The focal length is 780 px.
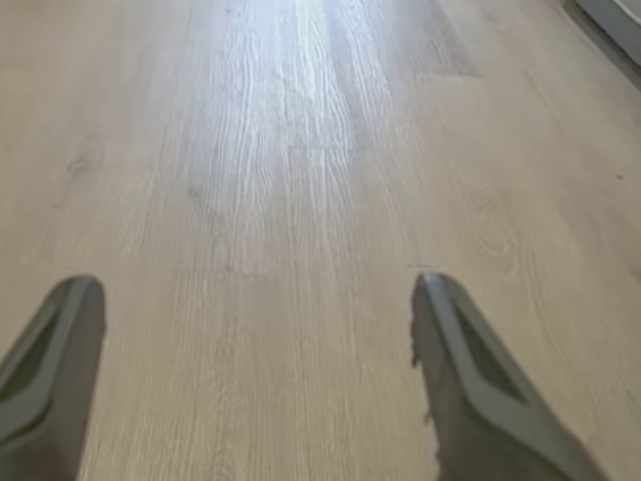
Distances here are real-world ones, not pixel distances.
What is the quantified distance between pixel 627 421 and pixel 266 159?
1.908 feet

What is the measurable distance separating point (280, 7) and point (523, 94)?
570mm

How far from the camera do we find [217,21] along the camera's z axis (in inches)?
60.18

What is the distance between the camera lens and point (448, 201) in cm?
106.3

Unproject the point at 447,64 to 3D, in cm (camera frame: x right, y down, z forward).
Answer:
(23.3, -33.1, 144.6)

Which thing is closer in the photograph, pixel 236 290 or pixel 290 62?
pixel 236 290

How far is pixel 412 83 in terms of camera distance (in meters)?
1.373

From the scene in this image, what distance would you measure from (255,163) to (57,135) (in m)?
0.297

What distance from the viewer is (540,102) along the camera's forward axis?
135.0 centimetres

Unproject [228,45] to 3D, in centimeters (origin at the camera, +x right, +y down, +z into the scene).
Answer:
(-17.5, -36.9, 143.7)

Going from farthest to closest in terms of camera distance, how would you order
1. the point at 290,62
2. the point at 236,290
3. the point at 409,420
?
1. the point at 290,62
2. the point at 236,290
3. the point at 409,420

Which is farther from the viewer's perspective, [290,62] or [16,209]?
[290,62]

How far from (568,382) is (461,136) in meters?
0.514

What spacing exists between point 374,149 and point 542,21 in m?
0.740

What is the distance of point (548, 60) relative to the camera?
150.0cm

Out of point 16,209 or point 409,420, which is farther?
point 16,209

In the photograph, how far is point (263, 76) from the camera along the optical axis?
1331 mm

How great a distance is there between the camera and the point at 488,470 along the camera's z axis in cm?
8.4

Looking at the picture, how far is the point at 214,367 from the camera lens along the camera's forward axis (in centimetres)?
76.9

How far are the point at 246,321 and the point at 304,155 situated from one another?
36.7cm

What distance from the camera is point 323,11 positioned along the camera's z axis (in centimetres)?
162.4

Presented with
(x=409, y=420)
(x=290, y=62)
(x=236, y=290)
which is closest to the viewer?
(x=409, y=420)

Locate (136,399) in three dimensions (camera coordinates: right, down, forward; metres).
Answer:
(-0.173, 0.149, 0.725)
